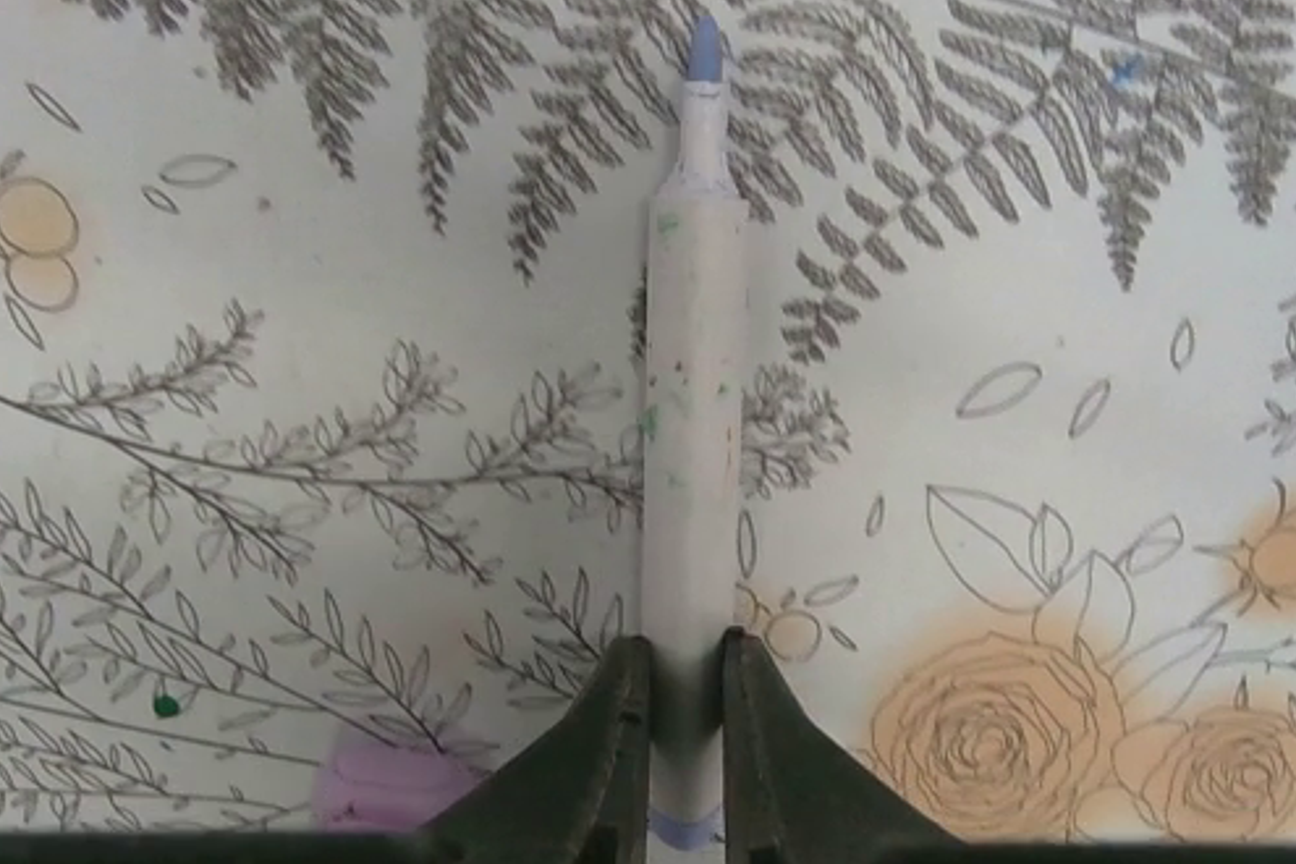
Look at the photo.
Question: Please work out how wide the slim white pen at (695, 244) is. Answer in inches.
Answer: 0.5

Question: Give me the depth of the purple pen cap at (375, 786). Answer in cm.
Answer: 14.4

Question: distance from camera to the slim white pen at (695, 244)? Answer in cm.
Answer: 12.9

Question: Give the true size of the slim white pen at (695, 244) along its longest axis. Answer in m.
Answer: 0.115

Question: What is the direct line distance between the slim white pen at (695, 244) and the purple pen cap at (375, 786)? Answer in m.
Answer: 0.086

